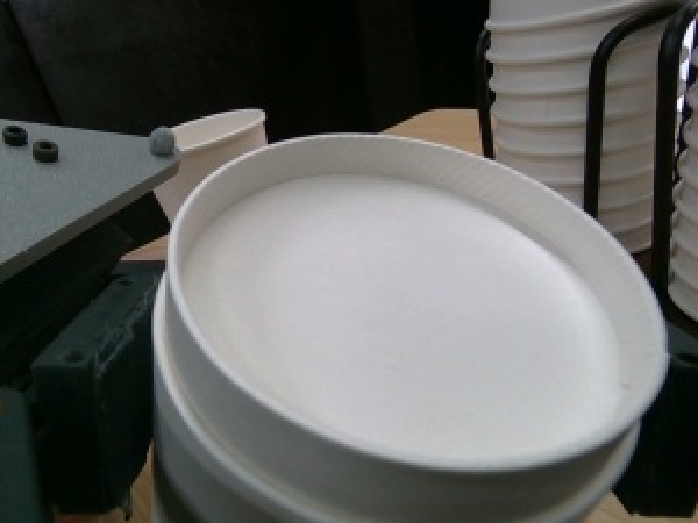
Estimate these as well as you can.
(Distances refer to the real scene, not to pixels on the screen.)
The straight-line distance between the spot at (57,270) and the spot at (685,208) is 23 centimeters.
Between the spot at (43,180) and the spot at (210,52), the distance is 120 centimeters.
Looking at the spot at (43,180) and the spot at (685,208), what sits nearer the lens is the spot at (43,180).
